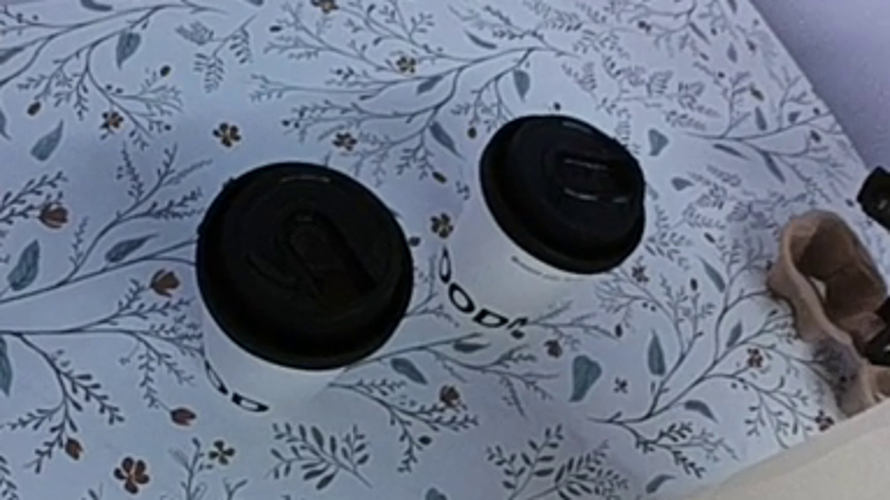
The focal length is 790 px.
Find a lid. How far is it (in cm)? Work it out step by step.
Location: (303, 252)
Edges: (198, 266), (410, 266)
Size in the image = 410 − 198 = 212 px
True size ≈ 8.3 cm
Distance from the camera = focal length × true size / size in the image = 790 × 8.3 / 212 = 30.9 cm
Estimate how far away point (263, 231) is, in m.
0.300
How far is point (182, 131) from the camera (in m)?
0.460
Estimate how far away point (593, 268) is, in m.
0.364
